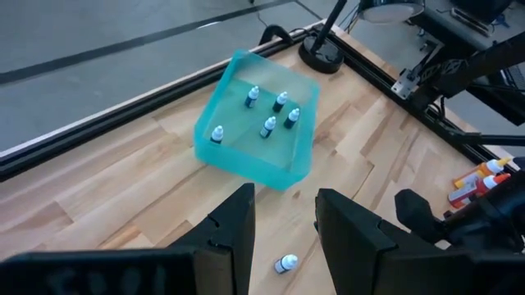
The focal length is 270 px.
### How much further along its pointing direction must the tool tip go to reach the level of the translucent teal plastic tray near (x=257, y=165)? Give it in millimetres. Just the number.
257

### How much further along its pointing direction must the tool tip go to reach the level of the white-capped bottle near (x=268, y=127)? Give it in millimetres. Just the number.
342

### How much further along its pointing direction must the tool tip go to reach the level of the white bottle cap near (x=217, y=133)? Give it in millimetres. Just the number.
298

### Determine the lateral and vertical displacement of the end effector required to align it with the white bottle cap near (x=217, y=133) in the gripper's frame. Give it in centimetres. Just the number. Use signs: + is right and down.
[-8.4, 6.2]

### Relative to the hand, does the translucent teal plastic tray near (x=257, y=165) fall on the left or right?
left

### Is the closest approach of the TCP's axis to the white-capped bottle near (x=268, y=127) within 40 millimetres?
No.

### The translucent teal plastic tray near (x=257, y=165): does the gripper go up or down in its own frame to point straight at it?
down

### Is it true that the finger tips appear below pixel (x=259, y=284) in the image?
No.

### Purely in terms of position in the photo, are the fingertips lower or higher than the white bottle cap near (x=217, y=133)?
Lower.

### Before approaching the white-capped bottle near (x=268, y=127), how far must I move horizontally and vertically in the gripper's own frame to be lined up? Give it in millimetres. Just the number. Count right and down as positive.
[-5, 63]

